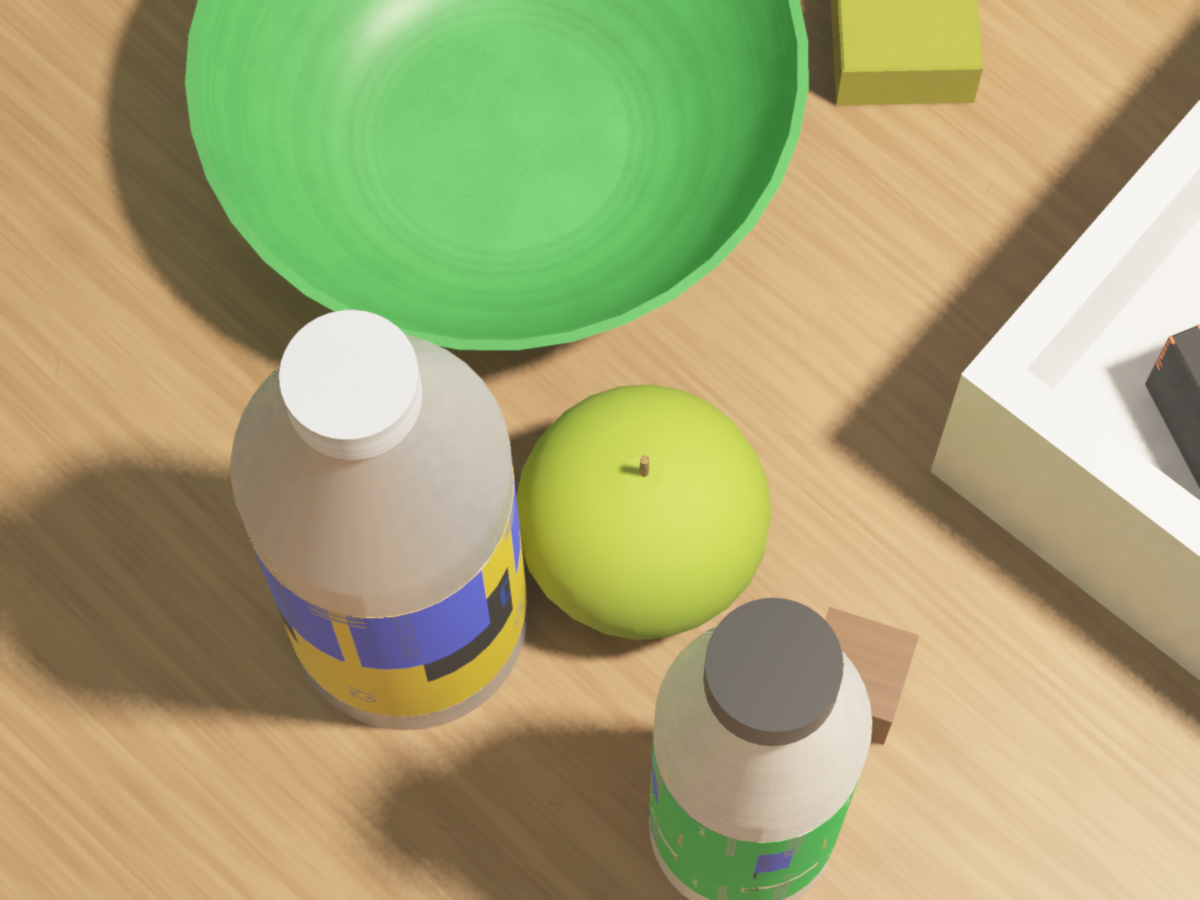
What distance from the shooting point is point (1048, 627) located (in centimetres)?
76.1

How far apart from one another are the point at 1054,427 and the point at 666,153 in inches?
6.43

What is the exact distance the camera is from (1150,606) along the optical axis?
0.738m

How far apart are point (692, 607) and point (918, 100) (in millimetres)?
187

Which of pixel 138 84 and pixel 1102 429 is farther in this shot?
pixel 138 84

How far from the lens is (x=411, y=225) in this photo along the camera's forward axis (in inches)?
31.45

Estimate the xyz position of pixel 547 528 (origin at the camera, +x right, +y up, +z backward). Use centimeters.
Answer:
(-1.4, -2.1, -71.7)

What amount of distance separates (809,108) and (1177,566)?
7.61 inches

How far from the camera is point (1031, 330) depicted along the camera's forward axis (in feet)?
2.330

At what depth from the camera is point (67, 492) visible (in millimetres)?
776

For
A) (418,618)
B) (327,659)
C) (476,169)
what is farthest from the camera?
(476,169)

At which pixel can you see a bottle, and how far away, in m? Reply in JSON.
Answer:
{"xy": [385, 521], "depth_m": 0.618}

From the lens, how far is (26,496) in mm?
776

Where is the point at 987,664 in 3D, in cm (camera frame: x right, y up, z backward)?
(10.7, -5.9, -75.7)

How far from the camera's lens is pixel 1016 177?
0.808m

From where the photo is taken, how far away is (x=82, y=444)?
0.781 metres

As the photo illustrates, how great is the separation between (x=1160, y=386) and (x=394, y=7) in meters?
0.252

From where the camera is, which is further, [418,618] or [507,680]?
[507,680]
